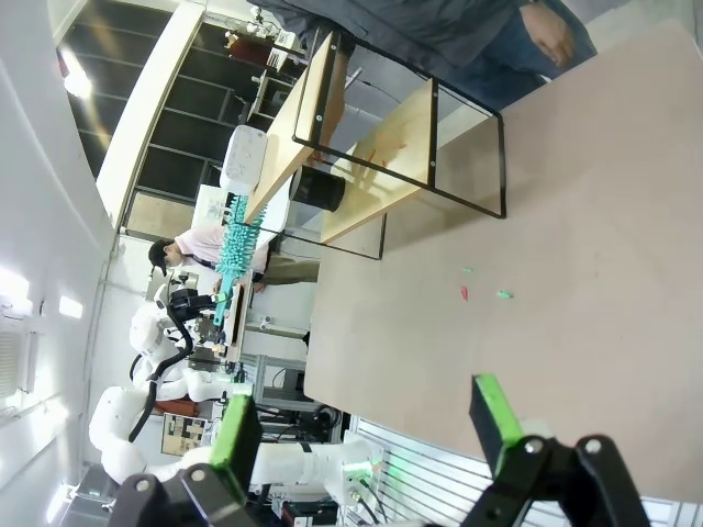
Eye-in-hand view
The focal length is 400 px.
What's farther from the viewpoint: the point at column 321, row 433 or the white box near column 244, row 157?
The point at column 321, row 433
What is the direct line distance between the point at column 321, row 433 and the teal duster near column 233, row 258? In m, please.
1.851 m
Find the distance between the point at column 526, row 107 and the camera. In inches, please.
23.2 in
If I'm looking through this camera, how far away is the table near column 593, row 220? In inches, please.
17.5 in
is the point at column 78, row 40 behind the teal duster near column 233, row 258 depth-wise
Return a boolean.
True
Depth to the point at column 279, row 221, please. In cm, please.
203.8 cm
